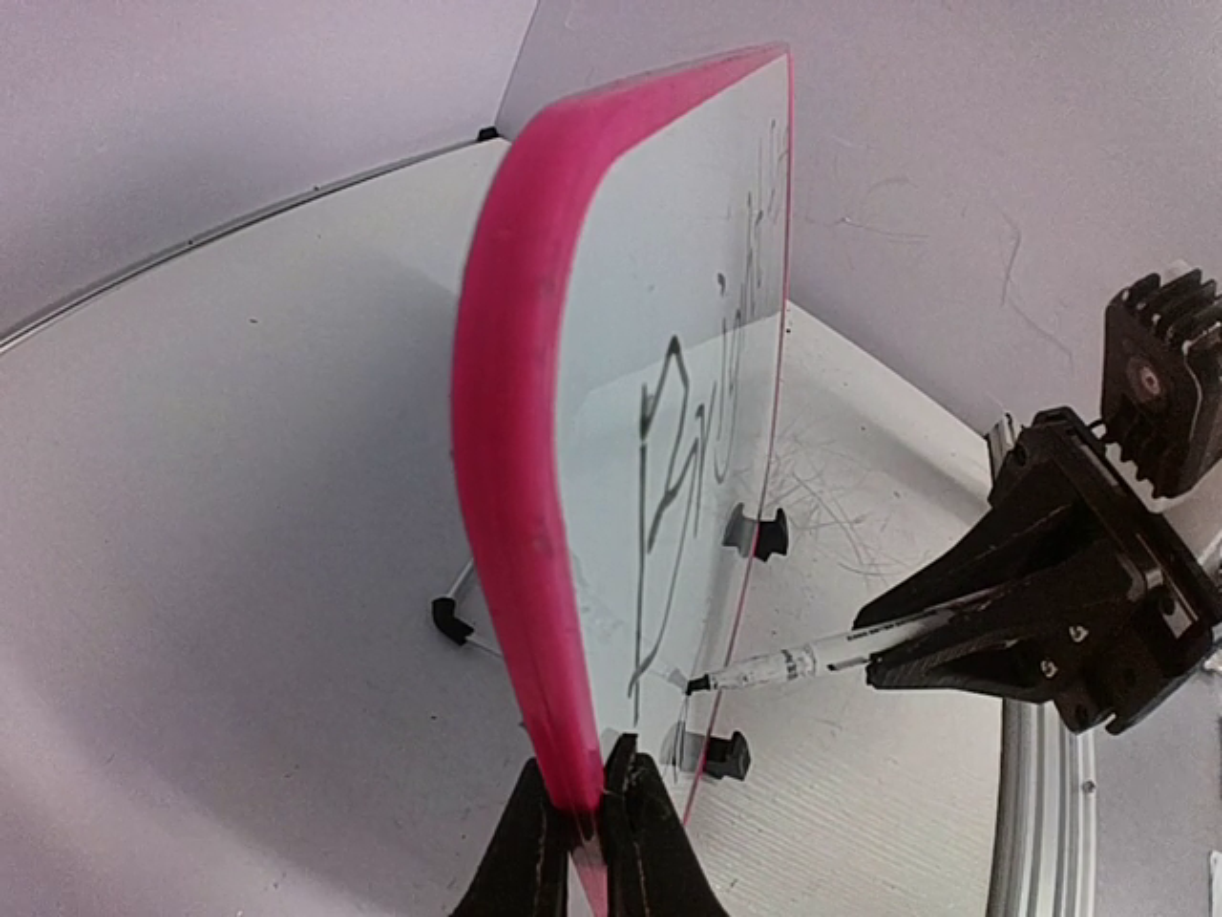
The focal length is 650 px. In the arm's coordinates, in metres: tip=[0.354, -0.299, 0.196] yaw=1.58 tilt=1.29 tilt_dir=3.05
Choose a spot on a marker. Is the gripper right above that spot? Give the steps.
Marker: at (846, 650)
Going straight down, the gripper lands at: (440, 899)
Error right in the picture: about 0.079 m
Error up in the picture: about 0.047 m
Picture right, in the arm's axes = (cos(yaw), sin(yaw)) = (cos(1.58), sin(1.58)) = (-0.009, 1.000)
Picture up, in the arm's axes = (-sin(yaw), cos(yaw)) = (-1.000, -0.009)
Move = error right * picture right + error up * picture up = 0.079 * (-0.009, 1.000) + 0.047 * (-1.000, -0.009) = (-0.048, 0.079) m
Target = tip + move = (0.354, -0.299) + (-0.048, 0.079) = (0.306, -0.220) m
Length of the move = sqrt((-0.048)^2 + 0.079^2) = 0.092 m
Lined up (within 0.02 m)? 0.092 >= 0.02, so no
